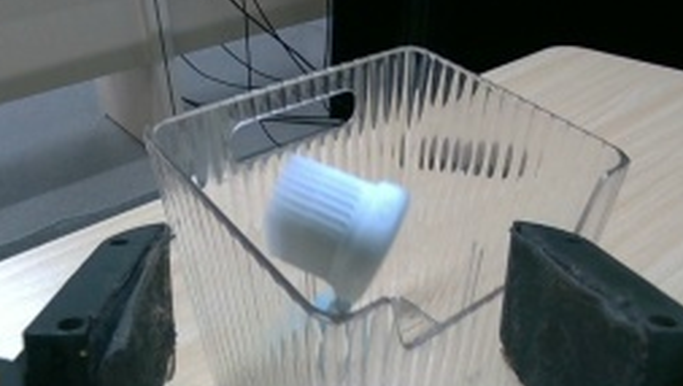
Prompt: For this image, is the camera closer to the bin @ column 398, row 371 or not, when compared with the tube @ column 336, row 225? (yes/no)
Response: no

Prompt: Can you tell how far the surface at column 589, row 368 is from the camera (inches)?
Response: 3.2 inches

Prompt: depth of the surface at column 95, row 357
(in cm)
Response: 6.6 centimeters

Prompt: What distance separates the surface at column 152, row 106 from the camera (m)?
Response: 1.670 meters

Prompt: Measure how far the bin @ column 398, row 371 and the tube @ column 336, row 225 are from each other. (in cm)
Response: 7.5 centimeters

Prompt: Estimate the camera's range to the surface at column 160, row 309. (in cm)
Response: 9.1 centimeters

